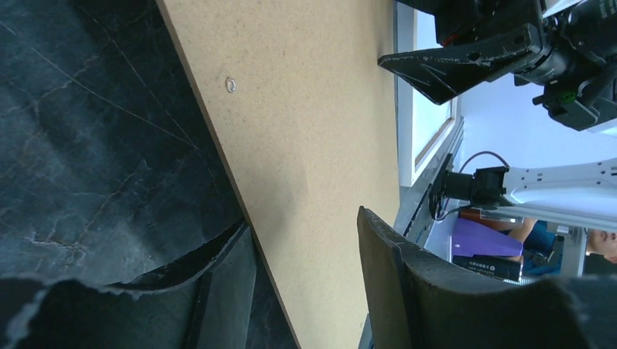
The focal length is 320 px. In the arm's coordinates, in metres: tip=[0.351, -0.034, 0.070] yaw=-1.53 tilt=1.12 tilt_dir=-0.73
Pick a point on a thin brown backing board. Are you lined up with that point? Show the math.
Thin brown backing board: pixel (303, 125)
Going straight down, the gripper lands at: (219, 195)
Gap right in the picture ≈ 0.055 m
Gap up in the picture ≈ 0.040 m
Picture right, in the arm's axes = (cos(yaw), sin(yaw)) = (cos(-1.53), sin(-1.53)) = (0.041, -0.999)
Picture up, in the arm's axes = (-sin(yaw), cos(yaw)) = (0.999, 0.041)
Move = gap right · picture right + gap up · picture up = 0.055 · (0.041, -0.999) + 0.040 · (0.999, 0.041) = (0.042, -0.053) m
Target = tip + move = (0.351, -0.034) + (0.042, -0.053) = (0.393, -0.087) m
Distance to move = √(0.042² + (-0.053)²) = 0.068 m
Lined up (within 0.02 m)? 0.068 ≥ 0.02, so no
